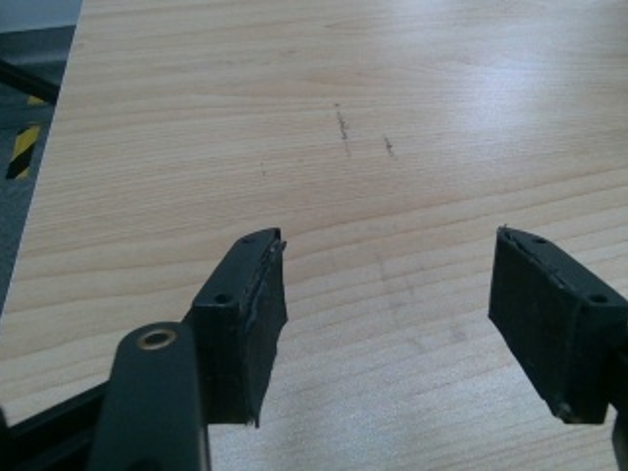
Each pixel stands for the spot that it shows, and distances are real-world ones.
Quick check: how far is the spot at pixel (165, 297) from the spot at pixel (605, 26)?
About 316 mm, straight-line.

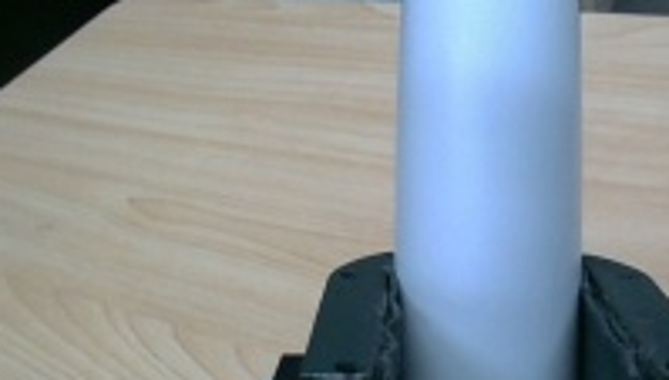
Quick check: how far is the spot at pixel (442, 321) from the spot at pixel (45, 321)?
About 241 mm, straight-line.

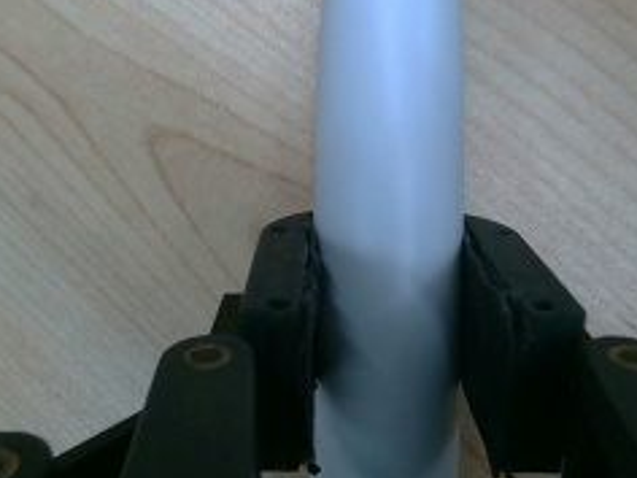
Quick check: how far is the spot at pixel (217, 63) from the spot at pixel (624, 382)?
About 89 mm, straight-line.

